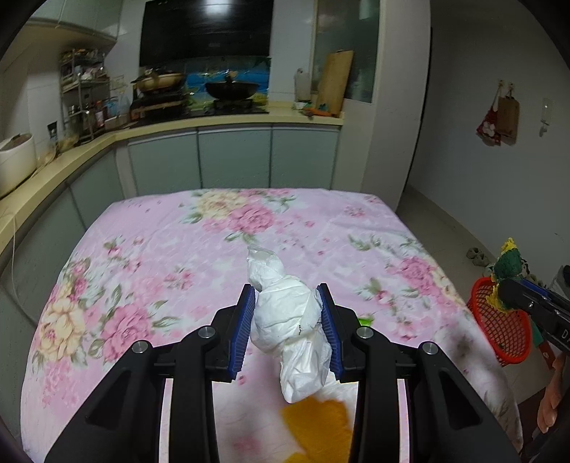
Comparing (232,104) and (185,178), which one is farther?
(232,104)

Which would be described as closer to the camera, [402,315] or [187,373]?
[187,373]

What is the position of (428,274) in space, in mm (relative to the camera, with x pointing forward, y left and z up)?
(298, -229, -67)

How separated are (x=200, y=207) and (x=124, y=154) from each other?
2.710 feet

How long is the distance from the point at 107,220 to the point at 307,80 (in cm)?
147.1

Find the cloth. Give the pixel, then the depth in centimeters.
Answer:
(167, 249), 30.6 centimeters

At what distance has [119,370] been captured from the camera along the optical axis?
47mm

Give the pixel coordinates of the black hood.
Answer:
[207,31]

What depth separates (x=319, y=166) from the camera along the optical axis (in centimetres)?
120.8

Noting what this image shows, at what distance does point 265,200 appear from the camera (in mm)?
431

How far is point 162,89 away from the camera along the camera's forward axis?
0.874 m

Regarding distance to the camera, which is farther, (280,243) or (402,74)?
(402,74)

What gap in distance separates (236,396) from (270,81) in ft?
5.427

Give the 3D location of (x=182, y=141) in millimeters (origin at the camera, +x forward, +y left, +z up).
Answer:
(906, 478, 425)

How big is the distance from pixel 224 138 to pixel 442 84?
84.27 inches

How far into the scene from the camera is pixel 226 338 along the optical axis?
0.075 metres

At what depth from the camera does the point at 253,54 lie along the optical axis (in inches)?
42.40

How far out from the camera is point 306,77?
1.263 meters

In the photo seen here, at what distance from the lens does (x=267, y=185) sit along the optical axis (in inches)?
46.67
